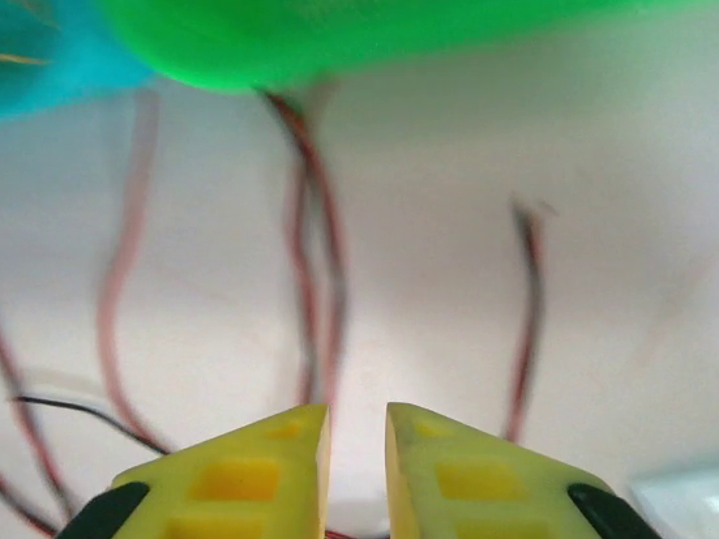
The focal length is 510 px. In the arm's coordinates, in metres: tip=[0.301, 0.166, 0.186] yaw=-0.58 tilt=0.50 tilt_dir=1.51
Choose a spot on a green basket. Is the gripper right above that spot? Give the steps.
Green basket: pixel (225, 11)
Going straight down, the gripper lands at: (445, 301)
Offset right in the picture ≈ -0.097 m
Offset up in the picture ≈ 0.136 m
Picture right, in the arm's axes = (cos(yaw), sin(yaw)) = (cos(-0.58), sin(-0.58)) = (0.836, -0.548)
Picture up, in the arm's axes = (-sin(yaw), cos(yaw)) = (0.548, 0.836)
Move = offset right × picture right + offset up × picture up = -0.097 × (0.836, -0.548) + 0.136 × (0.548, 0.836) = (-0.007, 0.167) m
New position = tip + move = (0.301, 0.166) + (-0.007, 0.167) = (0.294, 0.333) m
Length of the move = √((-0.007)² + 0.167²) = 0.167 m
Lined up (within 0.02 m)? 0.167 ≥ 0.02, so no
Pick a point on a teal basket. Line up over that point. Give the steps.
Teal basket: pixel (12, 1)
Going straight down, the gripper lands at: (445, 301)
Offset right in the picture ≈ -0.265 m
Offset up in the picture ≈ 0.177 m
Picture right, in the arm's axes = (cos(yaw), sin(yaw)) = (cos(-0.58), sin(-0.58)) = (0.836, -0.548)
Picture up, in the arm's axes = (-sin(yaw), cos(yaw)) = (0.548, 0.836)
Move = offset right × picture right + offset up × picture up = -0.265 × (0.836, -0.548) + 0.177 × (0.548, 0.836) = (-0.125, 0.293) m
New position = tip + move = (0.301, 0.166) + (-0.125, 0.293) = (0.176, 0.459) m
Length of the move = √((-0.125)² + 0.293²) = 0.319 m
Lined up before moving (within 0.02 m)? 0.319 ≥ 0.02, so no
